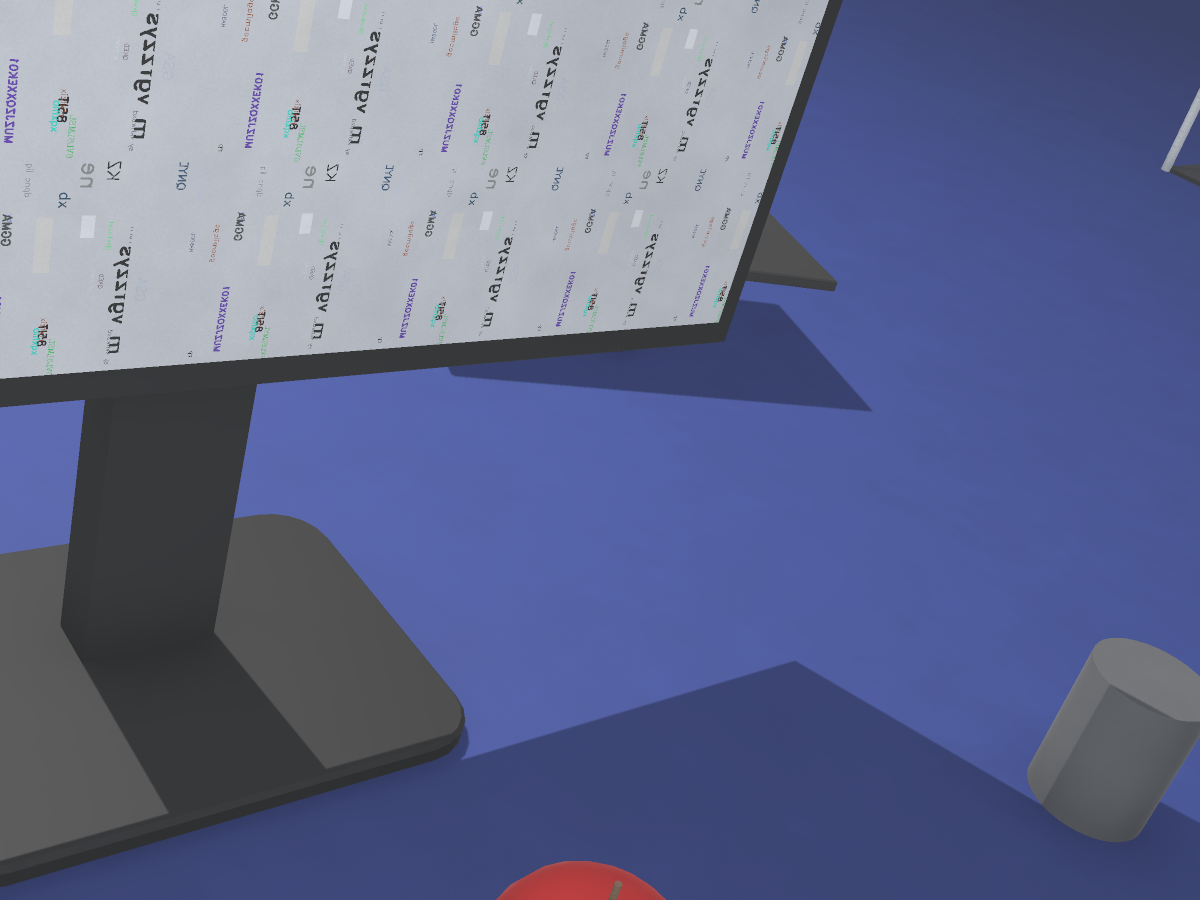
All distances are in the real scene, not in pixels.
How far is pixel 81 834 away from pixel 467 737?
0.543 ft

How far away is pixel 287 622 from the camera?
623mm

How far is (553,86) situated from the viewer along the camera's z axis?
0.54 meters

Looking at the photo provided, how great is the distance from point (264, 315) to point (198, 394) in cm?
4.2

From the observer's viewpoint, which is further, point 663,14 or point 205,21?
point 663,14

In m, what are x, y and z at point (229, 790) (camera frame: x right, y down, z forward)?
(-0.137, 0.126, 0.532)

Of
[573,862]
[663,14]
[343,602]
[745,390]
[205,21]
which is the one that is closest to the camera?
[205,21]

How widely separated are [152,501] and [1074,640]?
0.52 metres

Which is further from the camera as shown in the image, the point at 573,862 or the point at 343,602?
the point at 343,602

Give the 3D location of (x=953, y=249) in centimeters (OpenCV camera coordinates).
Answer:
(34.1, -19.3, 138.5)

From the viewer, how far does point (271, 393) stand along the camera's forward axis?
2.646 ft

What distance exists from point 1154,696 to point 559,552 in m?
0.29

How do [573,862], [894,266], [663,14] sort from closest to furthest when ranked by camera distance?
1. [573,862]
2. [663,14]
3. [894,266]

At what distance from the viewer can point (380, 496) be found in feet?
2.45

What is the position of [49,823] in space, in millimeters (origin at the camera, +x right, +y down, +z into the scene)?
(-190, 129, 497)

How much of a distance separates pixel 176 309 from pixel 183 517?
10.0 centimetres

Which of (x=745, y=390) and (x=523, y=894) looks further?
(x=745, y=390)

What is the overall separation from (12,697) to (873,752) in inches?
14.81

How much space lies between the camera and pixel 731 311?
2.213 feet

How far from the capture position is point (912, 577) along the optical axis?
2.699 ft

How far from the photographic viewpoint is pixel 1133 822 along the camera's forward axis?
65.9 centimetres

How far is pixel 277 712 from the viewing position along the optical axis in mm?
574

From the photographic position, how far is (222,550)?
0.58m
